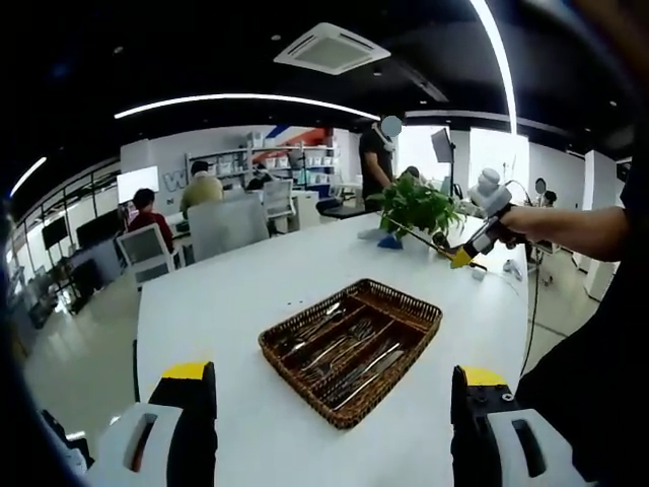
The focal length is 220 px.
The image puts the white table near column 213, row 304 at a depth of 22.4 inches.
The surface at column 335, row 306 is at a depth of 21.2 inches.
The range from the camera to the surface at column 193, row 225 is 37.4 inches.
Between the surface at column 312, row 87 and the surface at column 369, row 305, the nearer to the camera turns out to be the surface at column 369, row 305.
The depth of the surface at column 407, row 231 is 33.3 inches.
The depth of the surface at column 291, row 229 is 129.6 inches.
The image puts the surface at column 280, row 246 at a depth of 39.7 inches.
